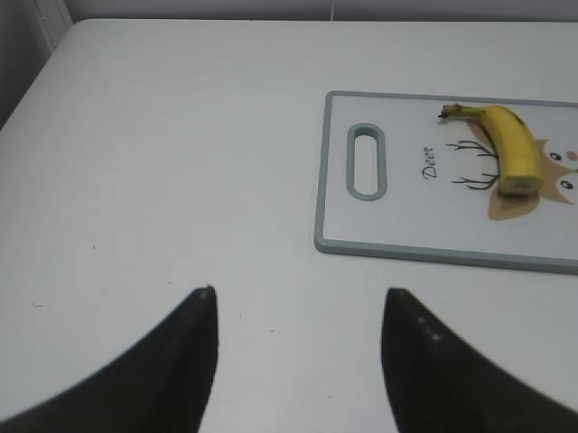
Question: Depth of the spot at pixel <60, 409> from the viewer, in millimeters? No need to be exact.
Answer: 66 mm.

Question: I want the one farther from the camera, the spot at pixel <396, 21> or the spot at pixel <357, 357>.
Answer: The spot at pixel <396, 21>.

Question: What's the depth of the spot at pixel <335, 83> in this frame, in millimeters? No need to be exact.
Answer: 561 mm.

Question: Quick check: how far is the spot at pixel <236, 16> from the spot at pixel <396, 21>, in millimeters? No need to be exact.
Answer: 244 mm.

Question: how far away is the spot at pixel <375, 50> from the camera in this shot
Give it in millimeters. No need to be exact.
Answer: 608 mm.

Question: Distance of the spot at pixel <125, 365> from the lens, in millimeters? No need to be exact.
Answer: 80 mm.

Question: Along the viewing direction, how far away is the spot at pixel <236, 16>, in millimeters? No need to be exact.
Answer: 682 mm.

